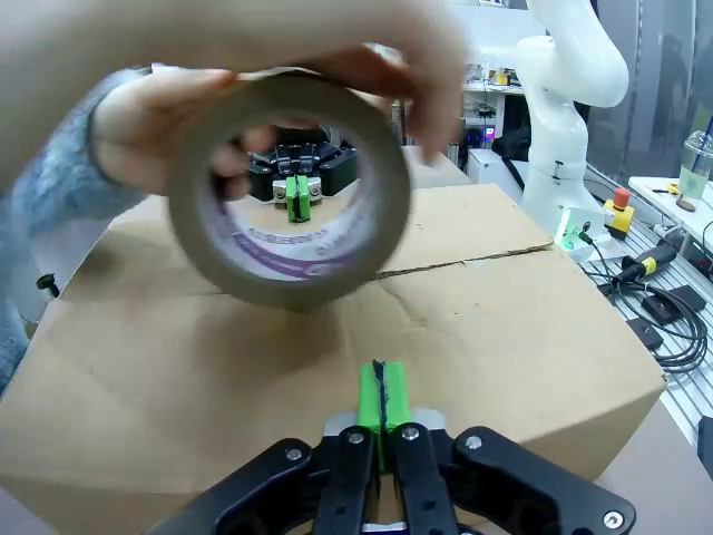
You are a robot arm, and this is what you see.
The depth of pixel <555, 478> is 8.2 cm.
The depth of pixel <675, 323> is 53.1 cm.
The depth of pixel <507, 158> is 196.3 cm.
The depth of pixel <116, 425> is 15.4 cm.
